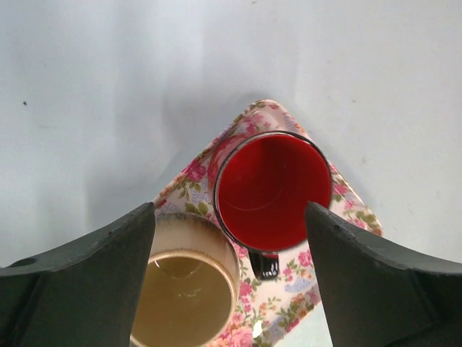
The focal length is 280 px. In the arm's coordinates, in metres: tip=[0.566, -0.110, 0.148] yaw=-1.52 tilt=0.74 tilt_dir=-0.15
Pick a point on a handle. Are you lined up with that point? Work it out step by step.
Handle: at (265, 264)
Spot straight below the gripper: (219, 191)
Offset right in the image ≈ 0.037 m
Offset up in the image ≈ -0.061 m
Image right, in the arm's axes = (cos(yaw), sin(yaw)) = (cos(-1.52), sin(-1.52)) = (0.051, -0.999)
Image up, in the arm's axes = (-sin(yaw), cos(yaw)) = (0.999, 0.051)
Move = offset right × image right + offset up × image up = 0.037 × (0.051, -0.999) + (-0.061) × (0.999, 0.051) = (-0.059, -0.040) m
New position = tip + move = (0.566, -0.110) + (-0.059, -0.040) = (0.507, -0.150) m
Distance to move = √((-0.059)² + (-0.040)²) = 0.071 m
Lined up (within 0.02 m)? 0.071 ≥ 0.02, so no
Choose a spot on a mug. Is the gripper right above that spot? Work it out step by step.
Mug: at (265, 175)
Spot straight below the gripper: (219, 191)
Offset right in the image ≈ 0.056 m
Offset up in the image ≈ -0.003 m
Image right, in the arm's axes = (cos(yaw), sin(yaw)) = (cos(-1.52), sin(-1.52)) = (0.051, -0.999)
Image up, in the arm's axes = (-sin(yaw), cos(yaw)) = (0.999, 0.051)
Move = offset right × image right + offset up × image up = 0.056 × (0.051, -0.999) + (-0.003) × (0.999, 0.051) = (0.000, -0.056) m
New position = tip + move = (0.566, -0.110) + (0.000, -0.056) = (0.566, -0.166) m
Distance to move = √(0.000² + (-0.056)²) = 0.056 m
Lined up (within 0.02 m)? 0.056 ≥ 0.02, so no
